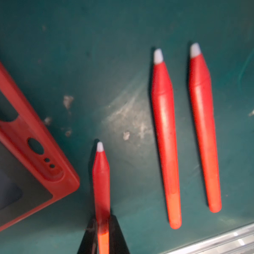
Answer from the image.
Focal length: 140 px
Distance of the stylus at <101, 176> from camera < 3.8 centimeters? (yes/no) No
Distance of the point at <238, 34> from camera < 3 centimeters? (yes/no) No
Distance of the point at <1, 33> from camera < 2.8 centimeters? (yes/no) No
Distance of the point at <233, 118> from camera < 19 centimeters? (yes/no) Yes
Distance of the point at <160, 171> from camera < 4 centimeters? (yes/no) No
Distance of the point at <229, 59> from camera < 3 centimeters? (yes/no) No
